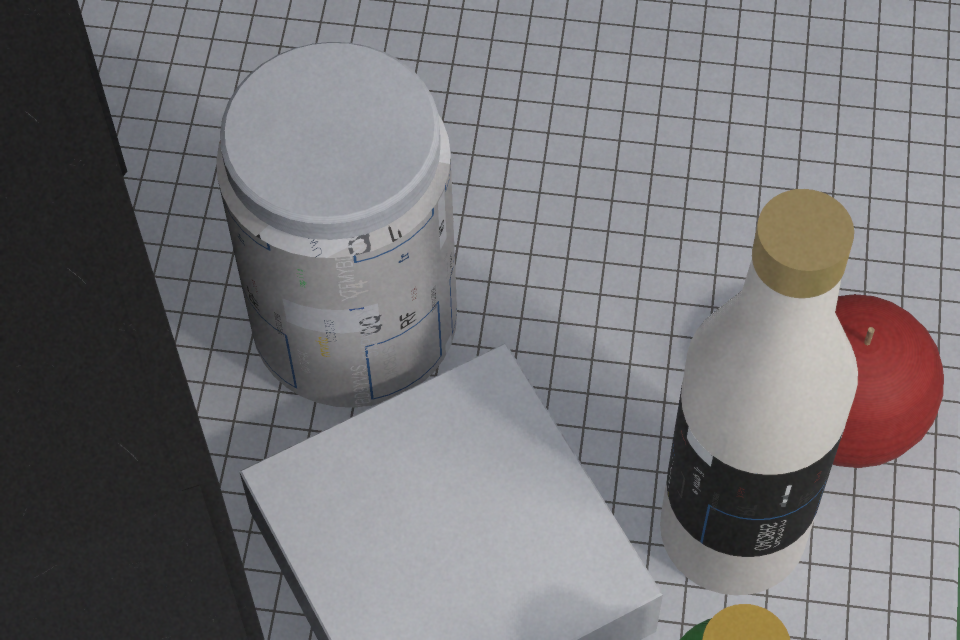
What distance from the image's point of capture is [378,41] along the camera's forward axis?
0.960 meters

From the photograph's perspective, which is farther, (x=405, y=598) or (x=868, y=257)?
(x=868, y=257)

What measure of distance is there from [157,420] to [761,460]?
24.9 cm

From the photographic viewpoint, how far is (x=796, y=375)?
68.2 cm

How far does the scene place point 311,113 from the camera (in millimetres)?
760

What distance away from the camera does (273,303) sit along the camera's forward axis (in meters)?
0.800

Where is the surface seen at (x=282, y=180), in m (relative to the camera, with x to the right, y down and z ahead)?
(-0.072, -0.051, 0.746)

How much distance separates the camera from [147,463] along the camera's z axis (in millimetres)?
541

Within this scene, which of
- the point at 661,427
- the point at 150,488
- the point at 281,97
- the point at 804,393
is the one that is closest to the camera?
the point at 150,488

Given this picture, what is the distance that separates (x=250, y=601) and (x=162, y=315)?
0.101 m

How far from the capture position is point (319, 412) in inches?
34.08

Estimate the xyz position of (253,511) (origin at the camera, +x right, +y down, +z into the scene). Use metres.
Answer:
(-0.091, 0.077, 0.828)

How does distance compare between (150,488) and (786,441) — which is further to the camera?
(786,441)

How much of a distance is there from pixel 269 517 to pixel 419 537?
59mm

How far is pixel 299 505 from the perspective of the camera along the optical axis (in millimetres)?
800

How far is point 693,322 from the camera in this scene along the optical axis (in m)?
0.885

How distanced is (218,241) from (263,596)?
0.558ft
